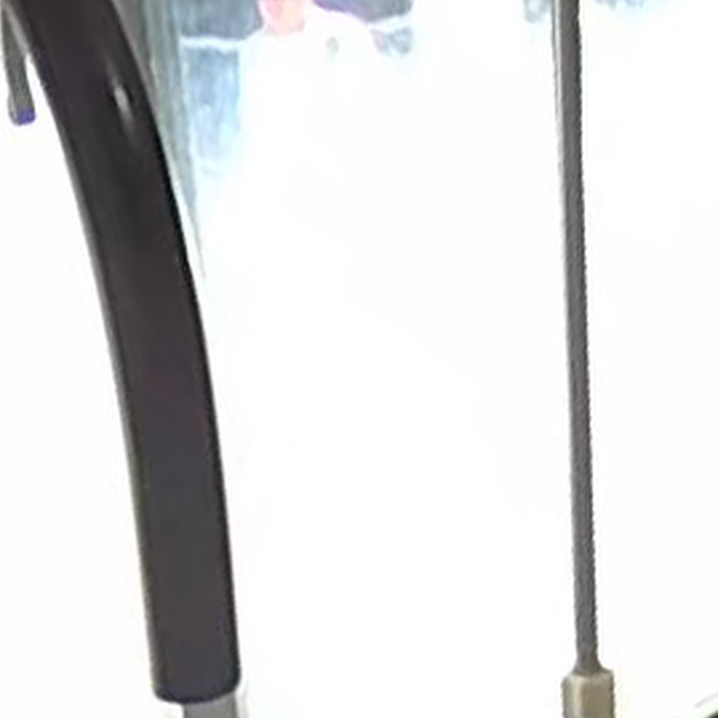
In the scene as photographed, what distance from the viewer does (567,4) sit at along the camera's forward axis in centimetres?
69.6

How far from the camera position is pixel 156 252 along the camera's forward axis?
35.0 cm

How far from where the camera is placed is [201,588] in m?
0.365

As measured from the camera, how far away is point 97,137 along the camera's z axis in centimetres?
34.7

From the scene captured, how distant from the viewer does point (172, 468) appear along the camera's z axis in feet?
1.174

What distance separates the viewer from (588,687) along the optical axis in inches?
29.58

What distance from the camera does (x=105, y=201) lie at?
34.8cm
